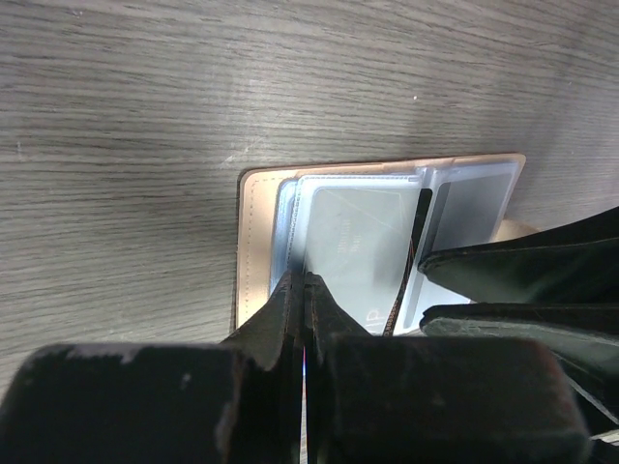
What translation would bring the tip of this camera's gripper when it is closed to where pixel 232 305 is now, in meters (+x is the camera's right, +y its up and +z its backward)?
(-0.028, -0.011, -0.003)

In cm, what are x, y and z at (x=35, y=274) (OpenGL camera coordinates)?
(-8.0, -1.2, -10.9)

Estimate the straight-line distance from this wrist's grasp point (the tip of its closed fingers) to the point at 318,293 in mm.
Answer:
31

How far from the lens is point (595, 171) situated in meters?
0.254

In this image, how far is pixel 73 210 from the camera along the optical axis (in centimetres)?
10.5

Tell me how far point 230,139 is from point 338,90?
0.134 ft

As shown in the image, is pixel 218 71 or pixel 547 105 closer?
pixel 218 71

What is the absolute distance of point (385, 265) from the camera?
18.0 cm

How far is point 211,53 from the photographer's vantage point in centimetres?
10.3

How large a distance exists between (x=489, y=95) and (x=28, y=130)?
170 millimetres

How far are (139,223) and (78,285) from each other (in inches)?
1.07

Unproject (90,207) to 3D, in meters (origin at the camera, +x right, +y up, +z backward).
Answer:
(-0.063, 0.008, -0.107)

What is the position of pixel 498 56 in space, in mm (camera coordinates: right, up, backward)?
(79, 74, -157)

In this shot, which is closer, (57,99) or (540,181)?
(57,99)

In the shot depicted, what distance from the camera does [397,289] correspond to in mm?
194

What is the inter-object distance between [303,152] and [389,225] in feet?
0.190

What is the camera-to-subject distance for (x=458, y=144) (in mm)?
172

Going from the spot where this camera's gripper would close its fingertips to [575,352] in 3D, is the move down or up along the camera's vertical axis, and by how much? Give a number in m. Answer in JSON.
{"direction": "down", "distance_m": 0.025}

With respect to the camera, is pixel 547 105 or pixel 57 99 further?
pixel 547 105

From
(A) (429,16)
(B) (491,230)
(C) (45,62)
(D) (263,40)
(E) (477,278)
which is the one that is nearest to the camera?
(C) (45,62)

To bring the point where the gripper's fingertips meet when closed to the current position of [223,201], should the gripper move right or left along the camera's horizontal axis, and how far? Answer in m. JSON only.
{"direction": "left", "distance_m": 0.026}

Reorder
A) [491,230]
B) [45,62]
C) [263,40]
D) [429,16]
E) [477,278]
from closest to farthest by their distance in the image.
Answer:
[45,62] → [263,40] → [429,16] → [477,278] → [491,230]

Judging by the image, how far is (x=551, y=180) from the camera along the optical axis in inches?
9.08

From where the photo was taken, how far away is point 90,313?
12.3 cm

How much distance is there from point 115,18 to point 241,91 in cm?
3.6

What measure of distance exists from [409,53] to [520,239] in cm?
9.6

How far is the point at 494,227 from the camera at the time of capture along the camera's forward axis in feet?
0.711
